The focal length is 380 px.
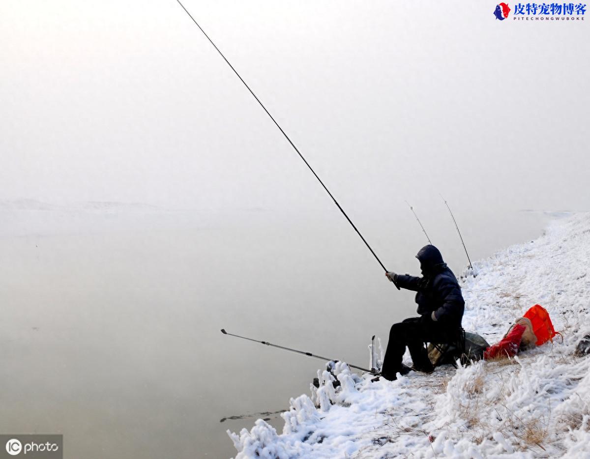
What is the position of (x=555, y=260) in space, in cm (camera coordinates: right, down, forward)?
(945, 112, 1377)

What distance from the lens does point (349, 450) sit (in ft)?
12.9

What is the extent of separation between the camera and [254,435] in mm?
3961

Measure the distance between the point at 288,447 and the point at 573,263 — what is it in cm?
1157

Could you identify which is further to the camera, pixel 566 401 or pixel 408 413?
pixel 408 413

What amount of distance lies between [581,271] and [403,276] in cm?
731

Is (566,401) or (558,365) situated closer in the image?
(566,401)

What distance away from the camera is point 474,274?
15.7 meters

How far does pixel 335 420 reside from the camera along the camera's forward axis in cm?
474

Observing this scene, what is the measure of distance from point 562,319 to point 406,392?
4.01m

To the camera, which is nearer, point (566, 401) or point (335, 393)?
point (566, 401)

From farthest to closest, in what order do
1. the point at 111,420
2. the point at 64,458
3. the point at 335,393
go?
the point at 111,420 → the point at 64,458 → the point at 335,393

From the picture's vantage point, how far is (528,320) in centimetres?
536

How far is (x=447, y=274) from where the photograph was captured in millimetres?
5191

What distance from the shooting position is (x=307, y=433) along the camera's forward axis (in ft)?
14.9

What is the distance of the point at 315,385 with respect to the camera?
796cm

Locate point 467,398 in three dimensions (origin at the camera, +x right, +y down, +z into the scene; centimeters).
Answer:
(183, 179, 403)

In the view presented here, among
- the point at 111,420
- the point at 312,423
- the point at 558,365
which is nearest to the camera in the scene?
the point at 558,365

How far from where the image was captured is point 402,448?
142 inches

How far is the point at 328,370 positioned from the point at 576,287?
20.8 feet

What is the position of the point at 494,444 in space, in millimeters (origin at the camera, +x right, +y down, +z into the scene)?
(1646, 1771, 3133)

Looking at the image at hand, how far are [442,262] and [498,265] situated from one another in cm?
1328

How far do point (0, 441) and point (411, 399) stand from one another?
25.0ft
